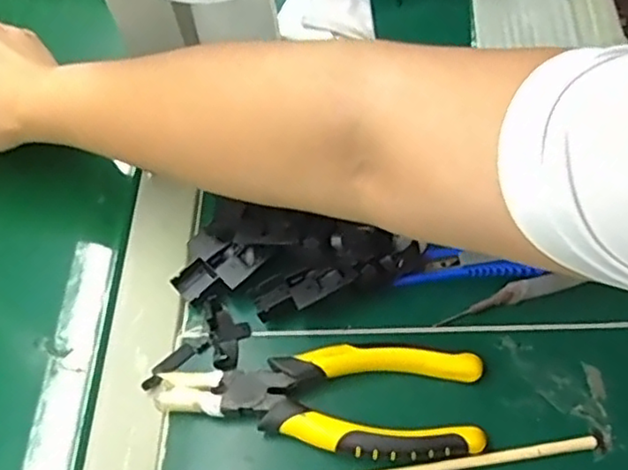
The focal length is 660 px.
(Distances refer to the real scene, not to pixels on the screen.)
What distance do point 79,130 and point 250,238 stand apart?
0.112 meters

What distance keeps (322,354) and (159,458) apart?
99 mm

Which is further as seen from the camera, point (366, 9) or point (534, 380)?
point (366, 9)

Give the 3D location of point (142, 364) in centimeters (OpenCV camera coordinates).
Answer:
(-9.6, 7.3, 37.1)

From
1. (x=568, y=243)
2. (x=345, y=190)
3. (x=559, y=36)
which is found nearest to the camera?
(x=568, y=243)

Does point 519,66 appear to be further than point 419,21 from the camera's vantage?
No

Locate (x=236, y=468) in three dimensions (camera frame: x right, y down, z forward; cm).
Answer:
(-4.0, 12.0, 33.4)

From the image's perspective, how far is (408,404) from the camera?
34.7 cm

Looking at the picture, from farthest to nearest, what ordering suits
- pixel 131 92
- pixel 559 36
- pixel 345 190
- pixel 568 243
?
pixel 559 36, pixel 131 92, pixel 345 190, pixel 568 243

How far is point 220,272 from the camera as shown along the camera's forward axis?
37.6 centimetres

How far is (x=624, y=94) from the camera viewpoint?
0.221 meters

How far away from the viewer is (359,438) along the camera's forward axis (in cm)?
32.2

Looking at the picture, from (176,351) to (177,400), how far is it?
0.126 ft

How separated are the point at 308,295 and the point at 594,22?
311 mm

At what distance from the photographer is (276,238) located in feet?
1.173

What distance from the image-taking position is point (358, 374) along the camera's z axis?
35.1cm

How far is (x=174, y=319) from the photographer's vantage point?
385 millimetres

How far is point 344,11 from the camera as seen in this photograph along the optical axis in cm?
51.1

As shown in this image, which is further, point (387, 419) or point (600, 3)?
point (600, 3)

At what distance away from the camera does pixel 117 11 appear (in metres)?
0.404

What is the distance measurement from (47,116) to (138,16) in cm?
8.4

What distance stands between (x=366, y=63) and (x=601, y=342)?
0.203 meters

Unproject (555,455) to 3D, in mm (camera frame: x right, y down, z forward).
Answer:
(121, 110, 319)
